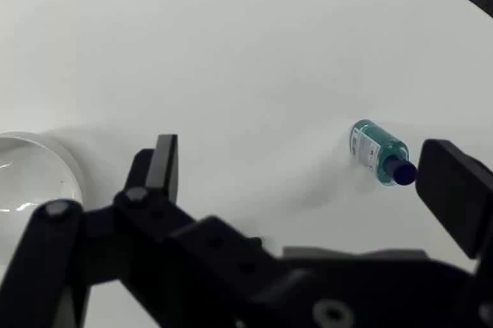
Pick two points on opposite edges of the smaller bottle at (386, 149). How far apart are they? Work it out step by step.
Physical size ≈ 4.3 cm
Edge pixels: (368, 169), (397, 138)
Size in pixels = √((397 - 368)² + (169 - 138)²) = 42 px
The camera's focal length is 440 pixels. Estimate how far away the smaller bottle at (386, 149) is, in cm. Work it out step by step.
Depth = focal length · physical size / size in pixels = 440 · 4.3 / 42 = 45.0 cm
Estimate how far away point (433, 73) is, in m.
0.515
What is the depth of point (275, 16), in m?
0.502
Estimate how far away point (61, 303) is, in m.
0.082
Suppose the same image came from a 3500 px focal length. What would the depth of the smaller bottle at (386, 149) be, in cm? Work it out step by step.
Depth = focal length · physical size / size in pixels = 3500 · 4.3 / 42 = 358.3 cm
